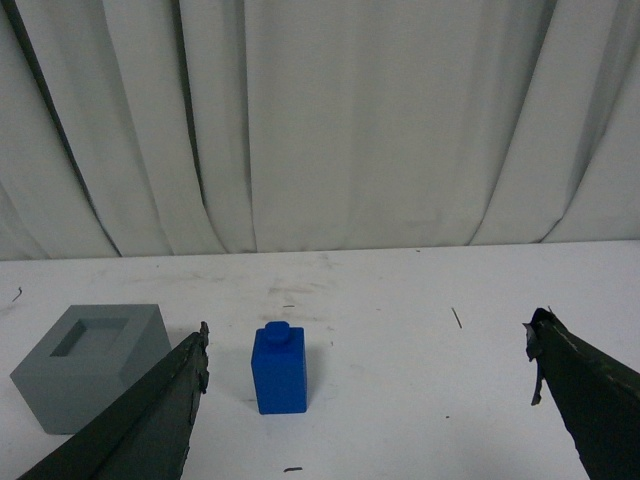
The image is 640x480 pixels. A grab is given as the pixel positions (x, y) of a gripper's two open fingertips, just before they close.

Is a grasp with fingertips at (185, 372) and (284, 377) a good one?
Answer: No

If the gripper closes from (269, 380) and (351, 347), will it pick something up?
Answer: No

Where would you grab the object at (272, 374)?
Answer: [[244, 359], [316, 356]]

